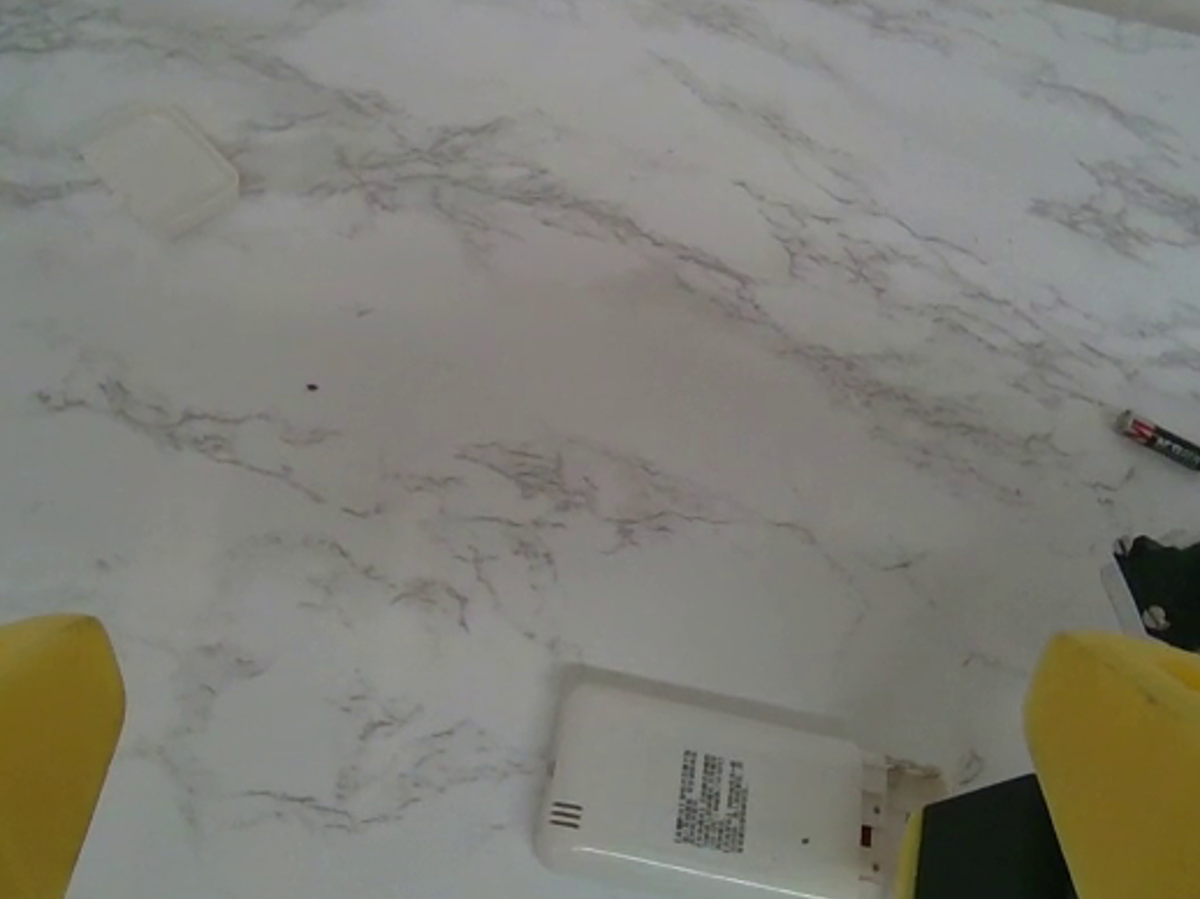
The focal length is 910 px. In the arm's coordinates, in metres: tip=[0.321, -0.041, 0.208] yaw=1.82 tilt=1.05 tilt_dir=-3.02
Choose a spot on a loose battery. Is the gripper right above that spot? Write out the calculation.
Loose battery: at (1166, 441)
Spot straight below the gripper: (423, 818)
Gap right in the picture ≈ 0.295 m
Gap up in the picture ≈ 0.153 m
Picture right, in the arm's axes = (cos(yaw), sin(yaw)) = (cos(1.82), sin(1.82)) = (-0.247, 0.969)
Picture up, in the arm's axes = (-sin(yaw), cos(yaw)) = (-0.969, -0.247)
Move = gap right × picture right + gap up × picture up = 0.295 × (-0.247, 0.969) + 0.153 × (-0.969, -0.247) = (-0.221, 0.248) m
Goal = tip + move = (0.321, -0.041) + (-0.221, 0.248) = (0.100, 0.207) m
Length of the move = √((-0.221)² + 0.248²) = 0.332 m
Lined up (within 0.02 m)? 0.332 ≥ 0.02, so no
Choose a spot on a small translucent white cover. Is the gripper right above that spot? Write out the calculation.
Small translucent white cover: at (170, 170)
Spot straight below the gripper: (423, 818)
Gap right in the picture ≈ -0.120 m
Gap up in the picture ≈ 0.223 m
Picture right, in the arm's axes = (cos(yaw), sin(yaw)) = (cos(1.82), sin(1.82)) = (-0.247, 0.969)
Picture up, in the arm's axes = (-sin(yaw), cos(yaw)) = (-0.969, -0.247)
Move = gap right × picture right + gap up × picture up = -0.120 × (-0.247, 0.969) + 0.223 × (-0.969, -0.247) = (-0.186, -0.171) m
Goal = tip + move = (0.321, -0.041) + (-0.186, -0.171) = (0.135, -0.212) m
Length of the move = √((-0.186)² + (-0.171)²) = 0.253 m
Lined up (within 0.02 m)? 0.253 ≥ 0.02, so no
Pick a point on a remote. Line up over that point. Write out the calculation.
Remote: at (712, 791)
Spot straight below the gripper: (423, 818)
Gap right in the picture ≈ 0.082 m
Gap up in the picture ≈ 0.009 m
Picture right, in the arm's axes = (cos(yaw), sin(yaw)) = (cos(1.82), sin(1.82)) = (-0.247, 0.969)
Picture up, in the arm's axes = (-sin(yaw), cos(yaw)) = (-0.969, -0.247)
Move = gap right × picture right + gap up × picture up = 0.082 × (-0.247, 0.969) + 0.009 × (-0.969, -0.247) = (-0.029, 0.077) m
Goal = tip + move = (0.321, -0.041) + (-0.029, 0.077) = (0.292, 0.036) m
Length of the move = √((-0.029)² + 0.077²) = 0.082 m
Lined up before moving (within 0.02 m)? 0.082 ≥ 0.02, so no
